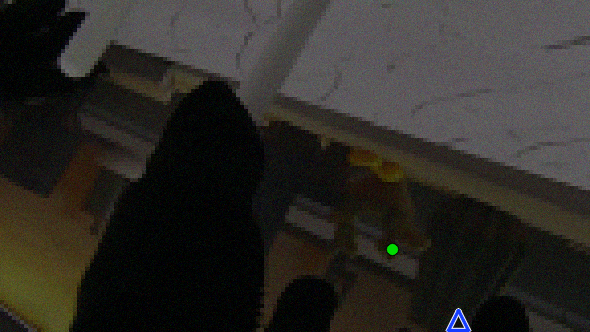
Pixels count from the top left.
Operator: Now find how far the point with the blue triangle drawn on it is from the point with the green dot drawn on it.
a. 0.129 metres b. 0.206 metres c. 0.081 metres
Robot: a
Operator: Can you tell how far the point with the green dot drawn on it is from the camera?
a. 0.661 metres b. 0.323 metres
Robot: a
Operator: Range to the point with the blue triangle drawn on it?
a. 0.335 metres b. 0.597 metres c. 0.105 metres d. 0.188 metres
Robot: b
